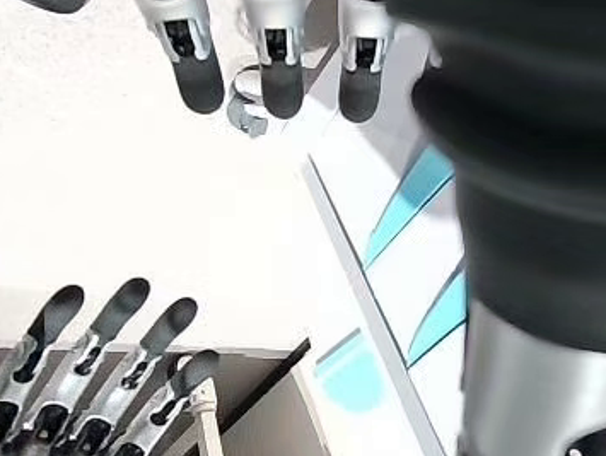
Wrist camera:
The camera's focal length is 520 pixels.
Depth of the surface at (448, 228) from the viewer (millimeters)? 462 millimeters
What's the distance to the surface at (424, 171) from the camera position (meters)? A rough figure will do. 0.50 meters
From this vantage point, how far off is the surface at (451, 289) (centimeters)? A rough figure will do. 45 centimeters
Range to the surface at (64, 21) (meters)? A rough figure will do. 0.70 meters
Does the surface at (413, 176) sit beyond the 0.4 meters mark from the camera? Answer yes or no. Yes
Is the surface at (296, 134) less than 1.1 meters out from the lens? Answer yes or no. Yes
